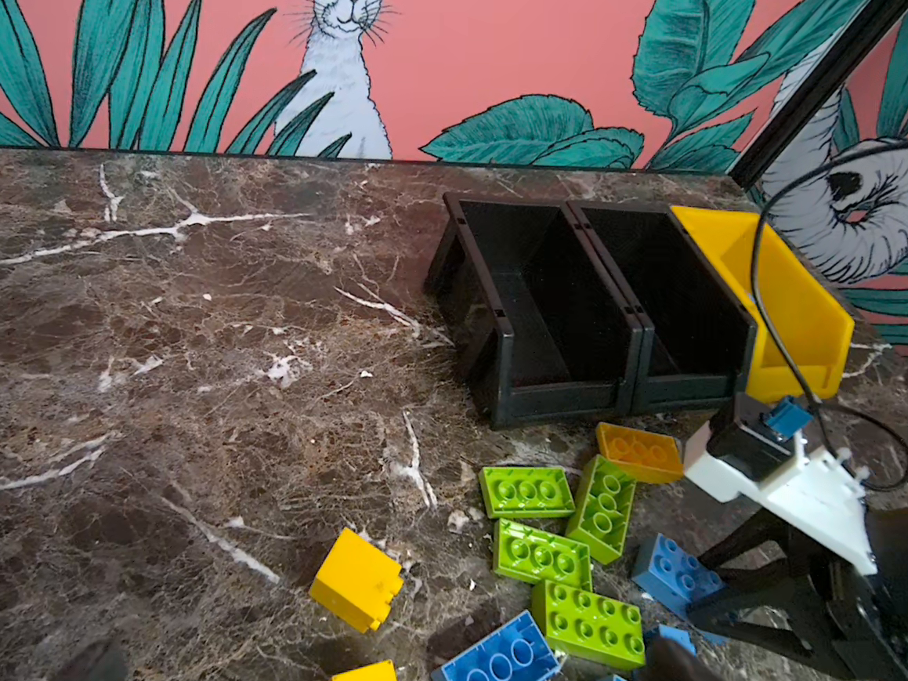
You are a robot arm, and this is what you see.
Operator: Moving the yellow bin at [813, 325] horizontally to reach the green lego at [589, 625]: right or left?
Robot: left
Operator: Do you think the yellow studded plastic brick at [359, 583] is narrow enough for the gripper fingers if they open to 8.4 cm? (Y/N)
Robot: Y
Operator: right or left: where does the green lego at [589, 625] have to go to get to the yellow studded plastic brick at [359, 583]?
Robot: left
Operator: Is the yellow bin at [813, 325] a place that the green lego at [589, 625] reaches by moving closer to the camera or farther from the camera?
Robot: farther
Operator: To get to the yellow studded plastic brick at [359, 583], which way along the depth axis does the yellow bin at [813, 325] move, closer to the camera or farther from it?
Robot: closer
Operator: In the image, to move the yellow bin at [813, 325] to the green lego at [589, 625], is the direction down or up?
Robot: down
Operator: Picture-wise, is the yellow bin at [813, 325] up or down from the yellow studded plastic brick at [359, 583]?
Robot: up
